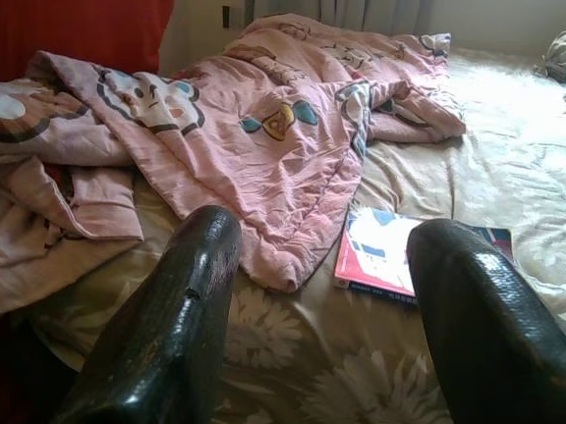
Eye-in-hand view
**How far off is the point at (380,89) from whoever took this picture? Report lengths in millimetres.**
791 mm

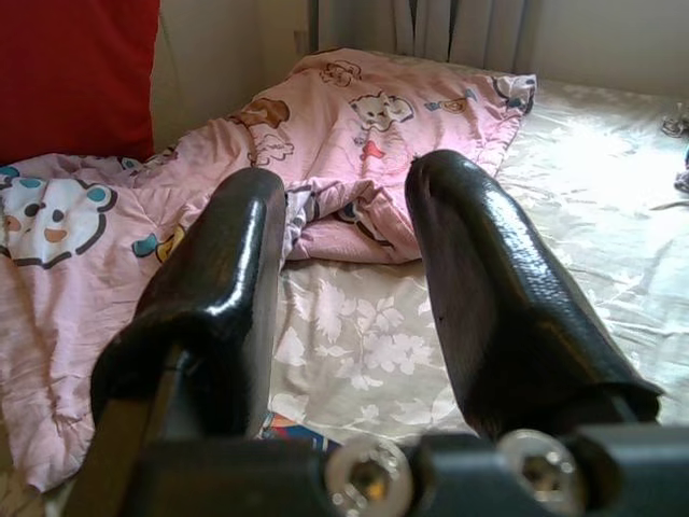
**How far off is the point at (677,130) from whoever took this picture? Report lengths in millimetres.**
1050 mm

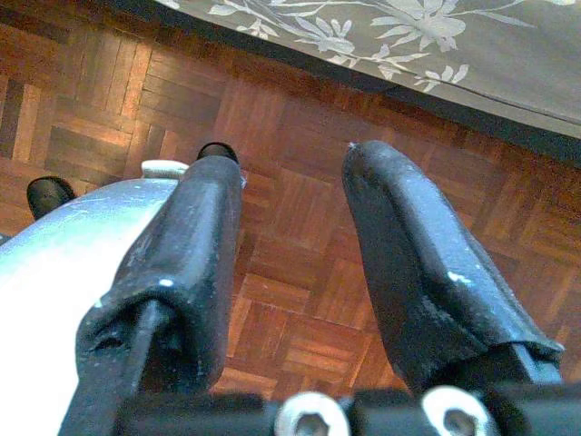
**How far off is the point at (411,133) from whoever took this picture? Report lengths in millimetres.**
704 mm

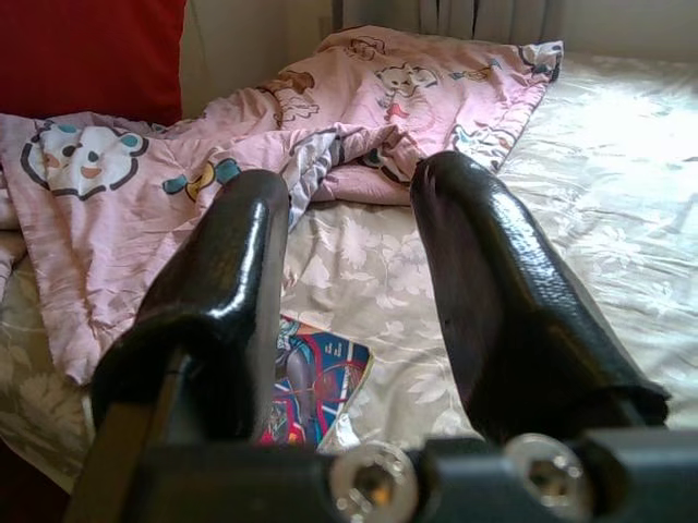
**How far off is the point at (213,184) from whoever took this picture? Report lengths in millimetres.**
631 mm

